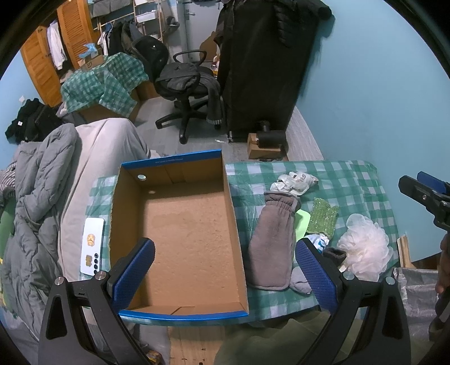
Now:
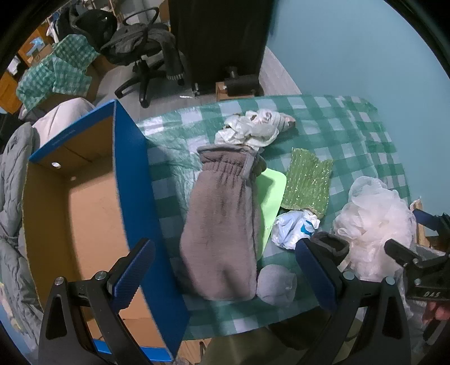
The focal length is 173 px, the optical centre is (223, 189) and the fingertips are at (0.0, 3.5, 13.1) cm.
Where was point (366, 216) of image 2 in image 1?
[356, 236]
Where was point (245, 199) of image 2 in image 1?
[290, 223]
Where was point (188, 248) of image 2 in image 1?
[256, 249]
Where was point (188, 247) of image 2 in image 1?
[255, 248]
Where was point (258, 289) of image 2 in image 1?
[291, 280]
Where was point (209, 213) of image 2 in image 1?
[271, 229]
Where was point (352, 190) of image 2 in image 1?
[348, 222]
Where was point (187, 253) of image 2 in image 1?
[254, 252]
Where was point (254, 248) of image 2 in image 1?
[291, 253]
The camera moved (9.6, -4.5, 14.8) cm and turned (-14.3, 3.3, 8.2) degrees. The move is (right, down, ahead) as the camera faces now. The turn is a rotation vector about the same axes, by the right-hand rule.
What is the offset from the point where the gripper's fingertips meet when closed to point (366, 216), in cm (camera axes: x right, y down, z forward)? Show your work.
Match in image 1: (356, 236)
Lens distortion: too large to triangulate
Depth ≈ 14.7 cm
Right of the camera ≈ 16.5 cm
Down from the camera ≈ 3.2 cm
From the fingertips = (right, down, depth) − fingertips = (16.5, 3.2, 14.7) − (0.0, 3.5, 13.1) = (16.5, -0.3, 1.6) cm
Would closing now pinch that exact spot? no
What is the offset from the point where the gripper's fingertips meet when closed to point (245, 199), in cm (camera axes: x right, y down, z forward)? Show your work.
Match in image 1: (290, 223)
Lens distortion: too large to triangulate
Depth ≈ 20.2 cm
Right of the camera = (x − centre x) × depth ÷ focal length = (245 − 223) × 20.2 ÷ 173 = 2.6 cm
Down from the camera = (y − centre y) × depth ÷ focal length = (199 − 189) × 20.2 ÷ 173 = 1.2 cm
From the fingertips = (right, down, depth) − fingertips = (2.6, 1.2, 20.2) − (0.0, 3.5, 13.1) = (2.6, -2.3, 7.1) cm
Would closing now pinch that exact spot? no
